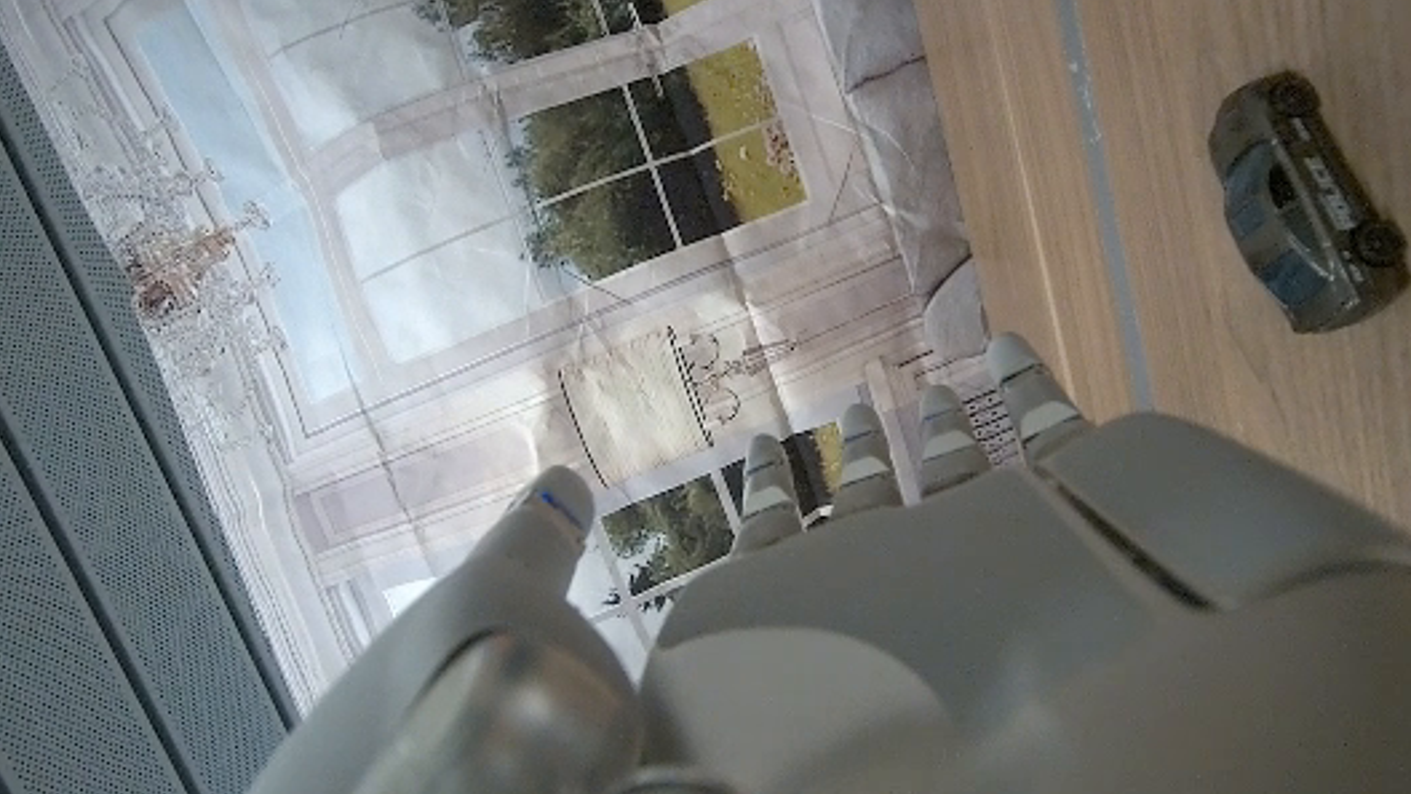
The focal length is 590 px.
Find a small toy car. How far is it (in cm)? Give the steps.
Location: (1321, 247)
Edge pixels: (1232, 96), (1364, 316)
Apparent size = √((1364 - 1232)² + (316 - 96)²) = 257 px
Actual size ≈ 7.2 cm
Distance = focal length · actual size / apparent size = 590 · 7.2 / 257 = 16.5 cm
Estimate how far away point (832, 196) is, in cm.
55.6
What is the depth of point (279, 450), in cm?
61.3
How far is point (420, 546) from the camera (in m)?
0.58
